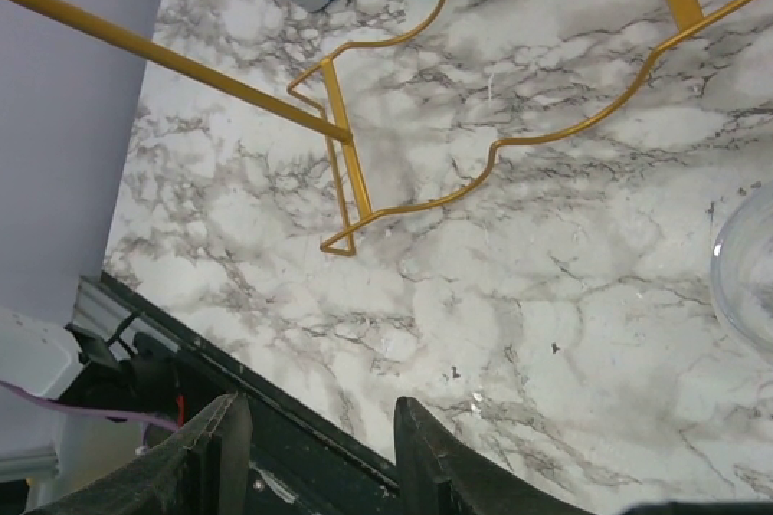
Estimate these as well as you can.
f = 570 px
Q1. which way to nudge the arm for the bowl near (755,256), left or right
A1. right

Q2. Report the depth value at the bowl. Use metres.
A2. approximately 0.310 m

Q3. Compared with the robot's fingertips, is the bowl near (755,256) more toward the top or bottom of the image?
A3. top

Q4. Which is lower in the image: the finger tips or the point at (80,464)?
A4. the point at (80,464)

